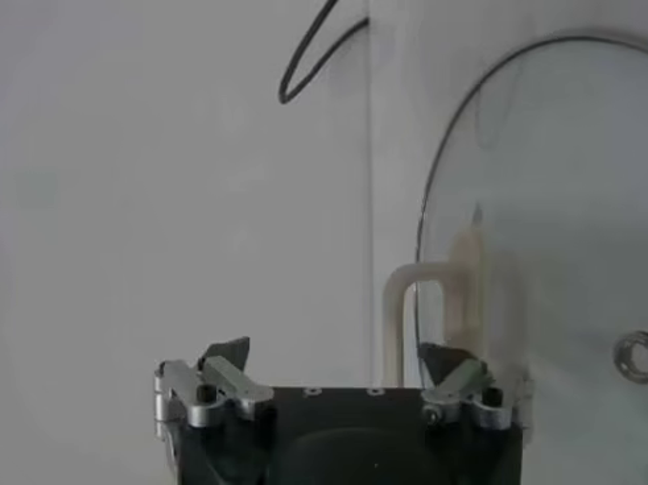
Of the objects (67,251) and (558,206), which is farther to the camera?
(67,251)

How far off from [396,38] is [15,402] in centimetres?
57.3

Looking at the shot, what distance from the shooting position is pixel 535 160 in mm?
190

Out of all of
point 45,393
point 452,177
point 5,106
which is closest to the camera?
point 452,177

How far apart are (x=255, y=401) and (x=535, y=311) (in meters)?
0.128

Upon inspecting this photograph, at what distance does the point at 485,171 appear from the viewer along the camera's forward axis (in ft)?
0.768

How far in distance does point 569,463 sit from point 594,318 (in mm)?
65

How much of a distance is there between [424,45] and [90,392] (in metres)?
0.510

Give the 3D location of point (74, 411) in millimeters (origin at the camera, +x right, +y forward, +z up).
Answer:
(-297, 504, -202)

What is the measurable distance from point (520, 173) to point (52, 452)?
1.938 feet

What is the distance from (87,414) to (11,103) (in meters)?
0.361

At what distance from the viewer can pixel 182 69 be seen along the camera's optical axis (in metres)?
0.470

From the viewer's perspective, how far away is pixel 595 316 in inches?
6.22

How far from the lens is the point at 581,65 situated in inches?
6.24

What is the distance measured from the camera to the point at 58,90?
45.3 cm

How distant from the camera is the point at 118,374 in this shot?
0.505 metres

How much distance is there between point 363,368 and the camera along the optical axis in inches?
21.15

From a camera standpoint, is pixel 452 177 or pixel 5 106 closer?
pixel 452 177

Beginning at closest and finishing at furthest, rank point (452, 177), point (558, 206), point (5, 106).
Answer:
1. point (558, 206)
2. point (452, 177)
3. point (5, 106)

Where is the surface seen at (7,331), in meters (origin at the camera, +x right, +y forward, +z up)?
(-0.361, 0.481, -0.101)

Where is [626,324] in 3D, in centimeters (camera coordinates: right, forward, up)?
(10.0, 14.5, -2.7)

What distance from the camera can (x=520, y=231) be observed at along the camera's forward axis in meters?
0.202

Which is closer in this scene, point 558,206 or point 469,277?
point 558,206
